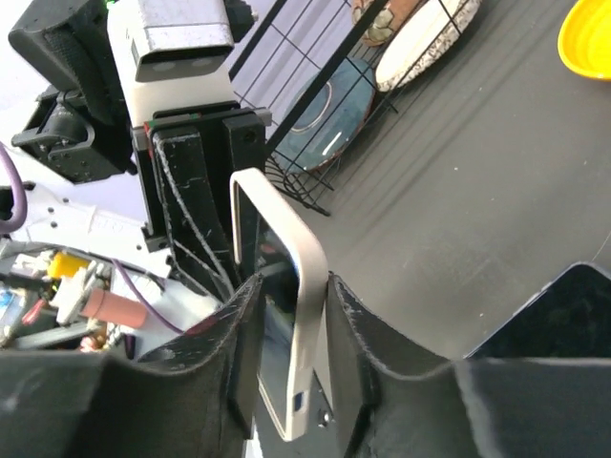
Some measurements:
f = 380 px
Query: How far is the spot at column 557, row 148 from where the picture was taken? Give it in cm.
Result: Estimated at 34.8cm.
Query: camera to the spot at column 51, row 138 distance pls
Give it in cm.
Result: Approximately 27.6cm.
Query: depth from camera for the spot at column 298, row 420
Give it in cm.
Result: Roughly 18.8cm.
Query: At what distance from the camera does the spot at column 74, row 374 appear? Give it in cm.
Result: Somewhere near 3.3cm.
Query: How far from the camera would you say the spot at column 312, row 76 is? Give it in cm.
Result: Depth: 66.1cm.
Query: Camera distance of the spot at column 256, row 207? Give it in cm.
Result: Somewhere near 15.2cm.
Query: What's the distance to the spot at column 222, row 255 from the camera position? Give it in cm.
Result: That's 20.6cm.
